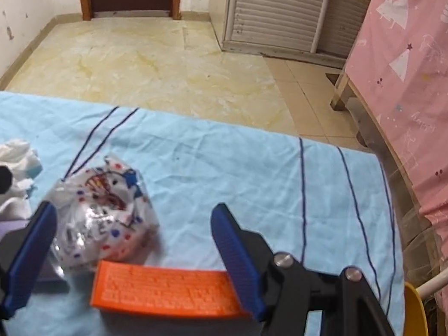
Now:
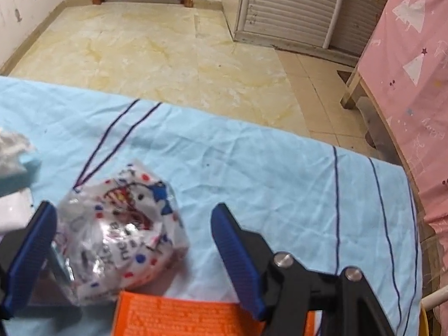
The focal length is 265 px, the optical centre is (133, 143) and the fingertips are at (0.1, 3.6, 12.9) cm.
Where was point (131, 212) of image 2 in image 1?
[108, 196]
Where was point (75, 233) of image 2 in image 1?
[63, 217]
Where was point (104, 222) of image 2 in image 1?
[85, 205]
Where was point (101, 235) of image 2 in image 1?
[83, 215]
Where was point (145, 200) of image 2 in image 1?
[118, 185]
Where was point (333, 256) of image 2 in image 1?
[300, 235]
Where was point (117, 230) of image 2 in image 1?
[95, 210]
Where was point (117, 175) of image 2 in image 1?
[95, 165]
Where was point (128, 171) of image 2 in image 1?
[104, 162]
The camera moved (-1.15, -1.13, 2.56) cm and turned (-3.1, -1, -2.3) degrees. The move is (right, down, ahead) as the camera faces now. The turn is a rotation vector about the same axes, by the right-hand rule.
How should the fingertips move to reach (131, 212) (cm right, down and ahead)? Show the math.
In image 1: (108, 196)
Lens distortion: small
Corrected for the turn = (108, 196) rotated by (3.1, 1, 2.3) degrees = (111, 180)
Parallax in y = 180 - 212 = -32 px
Pixels from centre = 180 - 143 = 37 px
Depth = (focal length · move down - pixels from centre · move ahead) / parallax = (265 · (-1.13) - 37 · 2.56) / (-32) = (-299.45 - 94.72) / (-32) = -394.17 / (-32) = 12.3 cm
Right of the camera = (x - centre x) · depth / focal length = (131 - 133) · 12.3 / 265 = -0.1 cm
Down from the camera = (y - centre y) · depth / focal length = (212 - 143) · 12.3 / 265 = 3.2 cm
Offset = (right, down, depth) - fingertips = (-0.1, 3.2, 12.3) - (0.1, 3.6, 12.9) = (-0.2, -0.4, -0.6) cm
Between the fingers? yes
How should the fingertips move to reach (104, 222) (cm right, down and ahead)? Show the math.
In image 1: (85, 205)
Lens distortion: small
Corrected for the turn = (85, 205) rotated by (3.1, 1, 2.3) degrees = (88, 188)
Parallax in y = 188 - 222 = -34 px
Pixels from centre = 188 - 143 = 45 px
Depth = (focal length · move down - pixels from centre · move ahead) / parallax = (265 · (-1.13) - 45 · 2.56) / (-34) = (-299.45 - 115.2) / (-34) = -414.65 / (-34) = 12.2 cm
Right of the camera ≈ -1.4 cm
Down from the camera ≈ 3.8 cm
Offset = (right, down, depth) - fingertips = (-1.4, 3.8, 12.2) - (0.1, 3.6, 12.9) = (-1.5, 0.2, -0.7) cm
Between the fingers? yes
